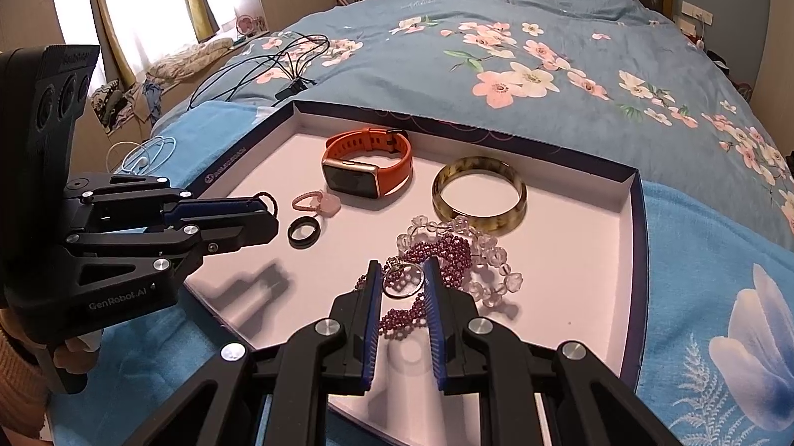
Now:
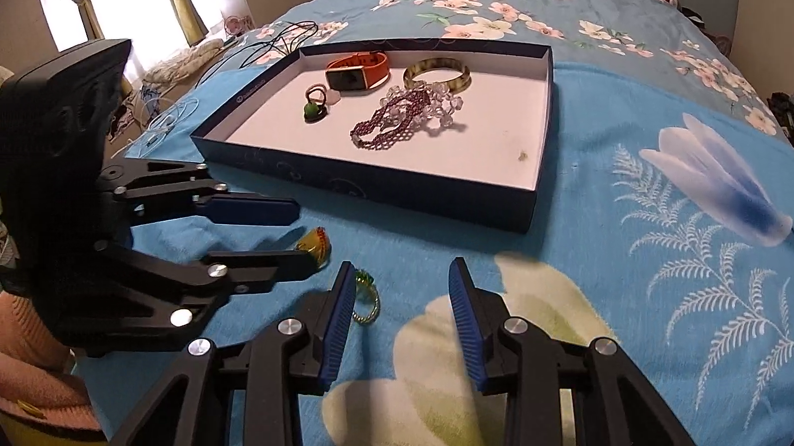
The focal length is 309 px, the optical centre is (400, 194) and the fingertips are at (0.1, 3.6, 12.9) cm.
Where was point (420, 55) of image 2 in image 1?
[457, 149]
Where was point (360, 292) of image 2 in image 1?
out of view
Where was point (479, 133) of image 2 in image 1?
[536, 325]
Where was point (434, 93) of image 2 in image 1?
[477, 246]
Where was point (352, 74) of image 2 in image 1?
[360, 174]
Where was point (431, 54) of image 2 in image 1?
[472, 150]
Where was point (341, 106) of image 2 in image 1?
[342, 224]
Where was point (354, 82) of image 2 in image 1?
[363, 183]
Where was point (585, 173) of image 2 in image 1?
[649, 390]
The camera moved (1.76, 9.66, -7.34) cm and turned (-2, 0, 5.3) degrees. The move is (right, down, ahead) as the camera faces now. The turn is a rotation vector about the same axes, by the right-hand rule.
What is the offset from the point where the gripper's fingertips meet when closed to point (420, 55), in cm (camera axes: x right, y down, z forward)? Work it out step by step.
Match in image 1: (457, 149)
Lens distortion: too large to triangulate
Depth ≈ 29.4 cm
Right of the camera ≈ 2.0 cm
Down from the camera ≈ -14.2 cm
Offset = (right, down, depth) − fingertips = (2.0, -14.2, 29.4) − (0.1, 3.6, 12.9) = (1.9, -17.8, 16.5) cm
Between the fingers? no
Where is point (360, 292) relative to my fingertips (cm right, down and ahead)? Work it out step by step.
Match in image 1: out of view, so can't triangulate
Depth ≈ 14.4 cm
Right of the camera ≈ -1.9 cm
Down from the camera ≈ 4.8 cm
Offset = (right, down, depth) − fingertips = (-1.9, 4.8, 14.4) − (0.1, 3.6, 12.9) = (-2.0, 1.2, 1.5) cm
Between the fingers? maybe
